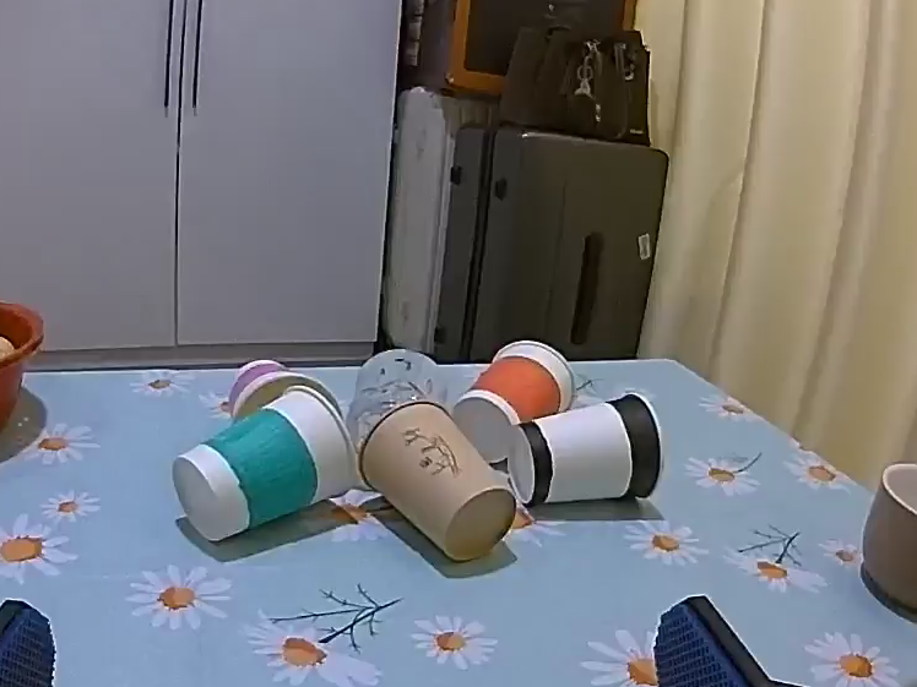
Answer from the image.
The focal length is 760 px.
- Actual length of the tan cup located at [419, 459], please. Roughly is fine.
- 103 mm
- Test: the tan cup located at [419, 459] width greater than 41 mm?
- yes
